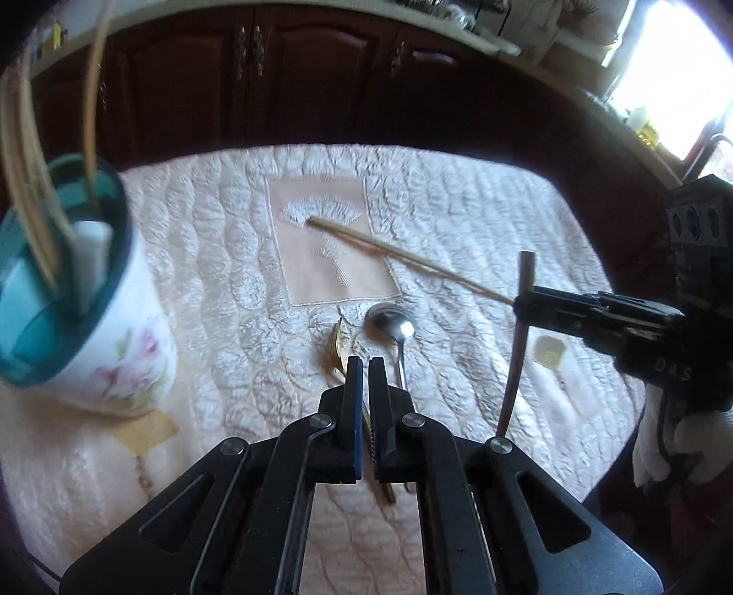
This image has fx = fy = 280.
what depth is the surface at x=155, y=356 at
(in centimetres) 13.3 cm
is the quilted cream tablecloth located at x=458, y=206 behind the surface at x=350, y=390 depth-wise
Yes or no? yes
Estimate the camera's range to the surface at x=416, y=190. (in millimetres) 303 mm
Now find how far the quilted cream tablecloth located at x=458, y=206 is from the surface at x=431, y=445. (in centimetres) 31.6 cm
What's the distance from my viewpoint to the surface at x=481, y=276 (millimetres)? 296 mm
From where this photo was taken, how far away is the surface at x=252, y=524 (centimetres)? 4.1 cm
